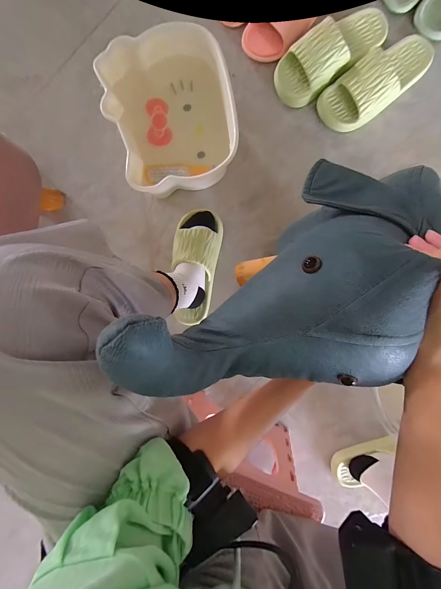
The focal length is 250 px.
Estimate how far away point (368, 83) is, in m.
0.467
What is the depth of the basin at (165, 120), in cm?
49.8
